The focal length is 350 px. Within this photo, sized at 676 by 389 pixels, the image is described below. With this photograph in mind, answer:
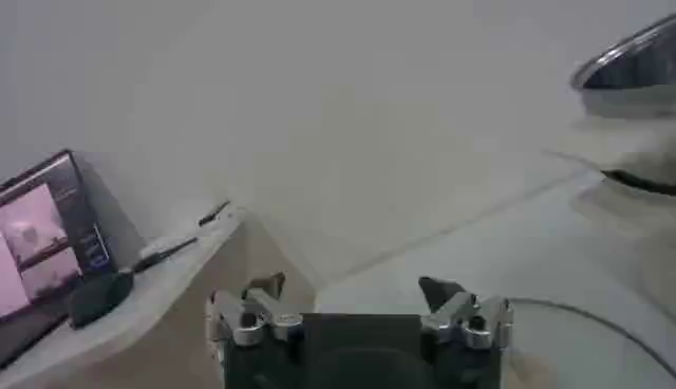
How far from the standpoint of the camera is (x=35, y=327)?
51.1 centimetres

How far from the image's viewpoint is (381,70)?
0.569 meters

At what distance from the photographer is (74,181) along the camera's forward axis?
0.623 metres

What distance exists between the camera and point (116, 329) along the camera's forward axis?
352mm

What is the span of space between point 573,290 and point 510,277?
0.076m

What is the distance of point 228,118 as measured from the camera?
60.9cm

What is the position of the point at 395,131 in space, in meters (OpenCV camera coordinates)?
(0.102, -0.108, 0.595)

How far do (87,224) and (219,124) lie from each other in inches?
11.69

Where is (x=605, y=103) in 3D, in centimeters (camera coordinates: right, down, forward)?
(19.3, -6.6, 24.7)

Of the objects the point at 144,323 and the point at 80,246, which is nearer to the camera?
the point at 144,323

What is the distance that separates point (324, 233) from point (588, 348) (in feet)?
1.410

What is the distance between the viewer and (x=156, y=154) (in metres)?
0.635

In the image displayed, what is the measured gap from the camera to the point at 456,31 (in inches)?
21.35

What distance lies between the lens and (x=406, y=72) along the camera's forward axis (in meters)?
0.567

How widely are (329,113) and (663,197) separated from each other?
452 millimetres

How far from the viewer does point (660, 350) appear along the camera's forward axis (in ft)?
0.952

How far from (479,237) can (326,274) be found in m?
0.288

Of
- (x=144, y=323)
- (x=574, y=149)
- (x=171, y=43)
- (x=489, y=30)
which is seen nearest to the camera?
(x=574, y=149)

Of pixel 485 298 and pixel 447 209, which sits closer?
pixel 485 298

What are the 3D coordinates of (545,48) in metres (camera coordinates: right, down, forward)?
(0.327, -0.229, 0.540)

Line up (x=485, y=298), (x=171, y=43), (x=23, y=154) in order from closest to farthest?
(x=485, y=298), (x=171, y=43), (x=23, y=154)

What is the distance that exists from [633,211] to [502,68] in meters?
0.371

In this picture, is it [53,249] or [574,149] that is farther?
[53,249]
